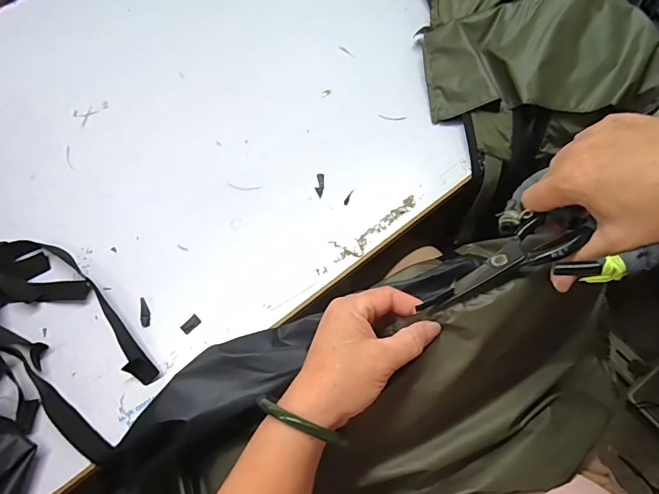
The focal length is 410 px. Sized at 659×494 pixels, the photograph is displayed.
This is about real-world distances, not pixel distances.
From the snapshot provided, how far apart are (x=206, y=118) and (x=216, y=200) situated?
113mm

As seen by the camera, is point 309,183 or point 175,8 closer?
point 309,183

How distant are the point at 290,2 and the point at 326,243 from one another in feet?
1.269

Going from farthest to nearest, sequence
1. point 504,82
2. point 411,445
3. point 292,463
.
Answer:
1. point 504,82
2. point 411,445
3. point 292,463

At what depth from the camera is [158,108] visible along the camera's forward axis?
50.9cm

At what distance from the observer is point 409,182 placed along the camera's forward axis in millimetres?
464

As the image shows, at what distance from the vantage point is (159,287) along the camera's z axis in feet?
1.398

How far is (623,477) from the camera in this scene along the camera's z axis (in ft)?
3.349

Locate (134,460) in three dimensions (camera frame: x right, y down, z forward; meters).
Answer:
(-0.174, 0.191, 0.365)

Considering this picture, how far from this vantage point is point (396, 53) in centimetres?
53.6

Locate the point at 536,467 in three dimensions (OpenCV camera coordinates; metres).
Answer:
(0.190, 0.203, 0.375)

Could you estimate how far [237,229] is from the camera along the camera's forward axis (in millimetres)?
452

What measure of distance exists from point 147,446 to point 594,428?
0.426 m

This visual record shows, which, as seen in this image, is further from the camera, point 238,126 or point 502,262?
point 238,126

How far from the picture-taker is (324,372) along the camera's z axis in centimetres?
27.8

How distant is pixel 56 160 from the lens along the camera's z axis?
0.484 meters

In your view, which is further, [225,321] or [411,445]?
[225,321]

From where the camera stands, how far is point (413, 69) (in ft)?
1.722

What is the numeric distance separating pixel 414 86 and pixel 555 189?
28.3 cm

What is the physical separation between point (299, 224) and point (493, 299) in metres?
0.221

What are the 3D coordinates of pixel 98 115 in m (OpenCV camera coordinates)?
(-0.286, -0.163, 0.506)

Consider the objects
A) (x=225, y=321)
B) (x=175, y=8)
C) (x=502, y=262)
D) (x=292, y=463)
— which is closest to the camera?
(x=292, y=463)

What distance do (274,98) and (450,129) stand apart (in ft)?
0.719
